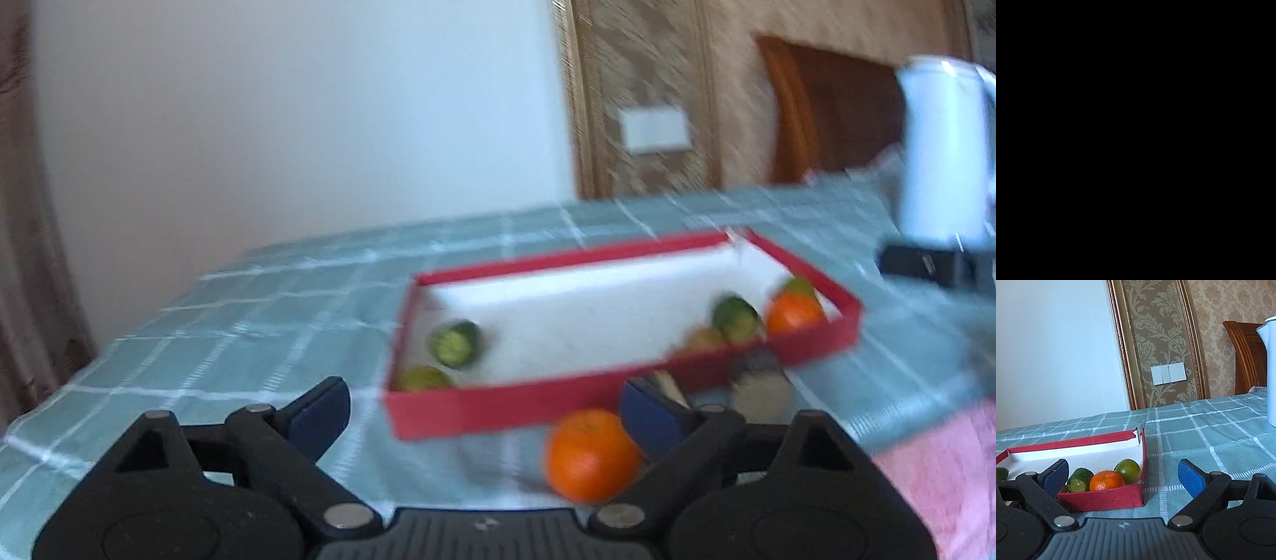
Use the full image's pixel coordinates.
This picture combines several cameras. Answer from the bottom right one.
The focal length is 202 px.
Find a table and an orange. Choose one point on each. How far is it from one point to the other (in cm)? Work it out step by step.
Table: pixel (1246, 450), depth ~ 28.0 cm
Orange: pixel (1106, 480), depth ~ 23.1 cm
Offset across the image ~ 22.2 cm
Depth offset = 28.0 - 23.1 = 4.9 cm
Straight-line distance = sqrt(offset across the image**2 + depth offset**2) = sqrt(22.2**2 + 4.9**2) = 22.7 cm
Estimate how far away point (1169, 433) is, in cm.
44.0
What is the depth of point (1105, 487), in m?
0.225
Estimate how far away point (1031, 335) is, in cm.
89.3
